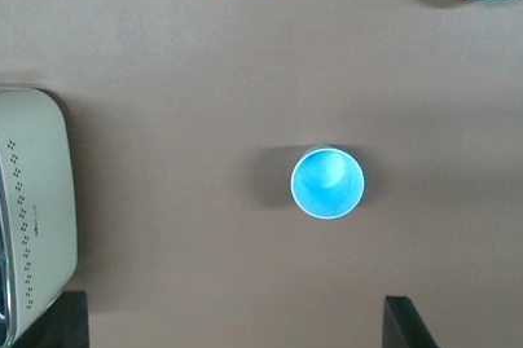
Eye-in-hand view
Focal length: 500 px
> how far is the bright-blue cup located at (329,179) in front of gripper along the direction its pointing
The bright-blue cup located at (329,179): 43.8 centimeters.
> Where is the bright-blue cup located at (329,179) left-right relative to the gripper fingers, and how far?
Approximately 8.3 centimeters to the right.
